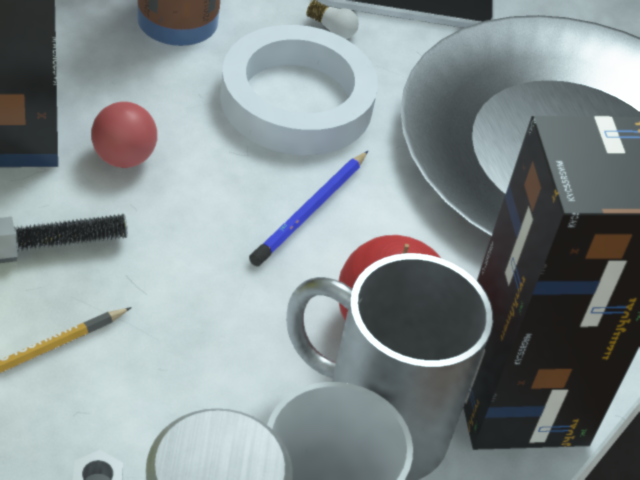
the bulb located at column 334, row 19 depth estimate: 39.1 in
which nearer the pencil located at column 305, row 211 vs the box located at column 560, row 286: the box
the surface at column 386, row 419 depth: 27.4 in
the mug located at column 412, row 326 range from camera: 30.0 in
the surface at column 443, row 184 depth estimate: 35.1 in
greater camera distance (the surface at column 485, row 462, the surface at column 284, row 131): the surface at column 284, row 131
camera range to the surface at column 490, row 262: 29.2 in
